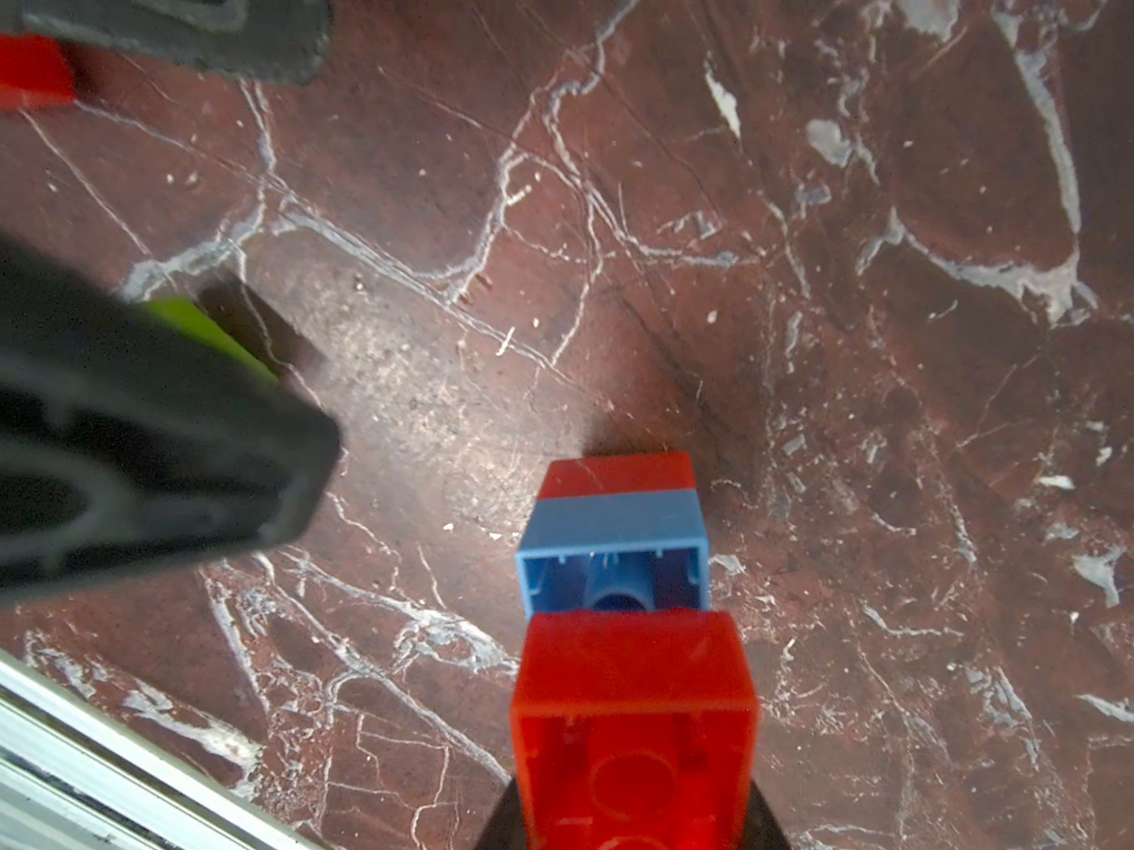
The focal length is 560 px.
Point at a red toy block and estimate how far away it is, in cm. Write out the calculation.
Pixel: (634, 706)
Edges: (522, 799), (747, 799)
Span in pixels = 747 - 522 = 225 px
True span ≈ 3.1 cm
Distance = focal length * true span / span in pixels = 560 * 3.1 / 225 = 7.7 cm
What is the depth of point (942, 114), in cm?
13.6
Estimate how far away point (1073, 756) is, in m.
0.22
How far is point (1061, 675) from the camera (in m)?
0.20
